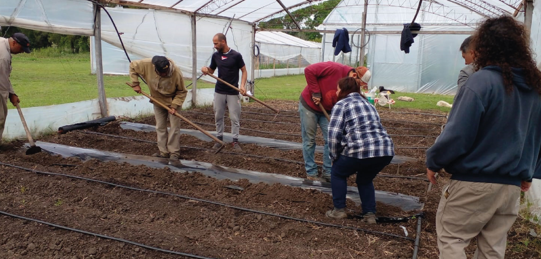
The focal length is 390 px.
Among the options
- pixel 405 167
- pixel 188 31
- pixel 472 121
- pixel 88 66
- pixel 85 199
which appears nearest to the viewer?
pixel 472 121

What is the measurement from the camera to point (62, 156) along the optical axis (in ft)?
16.7

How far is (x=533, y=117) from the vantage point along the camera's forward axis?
1962 millimetres

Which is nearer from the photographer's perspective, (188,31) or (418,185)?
(418,185)

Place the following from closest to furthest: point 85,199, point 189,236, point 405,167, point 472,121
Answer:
point 472,121
point 189,236
point 85,199
point 405,167

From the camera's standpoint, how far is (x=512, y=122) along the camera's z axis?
1.89 m

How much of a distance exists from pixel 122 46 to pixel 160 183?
4522 millimetres

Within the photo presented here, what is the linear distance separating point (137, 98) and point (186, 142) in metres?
2.67

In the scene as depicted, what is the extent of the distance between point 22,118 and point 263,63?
54.0 feet

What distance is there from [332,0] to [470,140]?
70.6 feet

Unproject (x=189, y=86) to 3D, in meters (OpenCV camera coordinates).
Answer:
(-2.06, -1.10, 9.84)

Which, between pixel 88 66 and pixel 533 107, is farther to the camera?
pixel 88 66

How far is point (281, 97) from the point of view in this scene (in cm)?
1233

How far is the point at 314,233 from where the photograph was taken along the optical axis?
3.19 metres

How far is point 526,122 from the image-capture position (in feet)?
6.28

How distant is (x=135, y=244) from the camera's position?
2.91m

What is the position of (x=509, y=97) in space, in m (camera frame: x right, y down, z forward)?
(1.16, -0.15, 1.87)

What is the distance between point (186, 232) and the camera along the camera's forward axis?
127 inches

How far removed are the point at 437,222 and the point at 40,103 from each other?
29.6ft

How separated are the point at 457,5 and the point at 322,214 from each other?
1047cm

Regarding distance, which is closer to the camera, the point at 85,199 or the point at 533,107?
the point at 533,107

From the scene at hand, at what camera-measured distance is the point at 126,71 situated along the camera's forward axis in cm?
1607

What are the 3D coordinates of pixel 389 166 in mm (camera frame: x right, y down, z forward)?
(1576, 495, 5120)
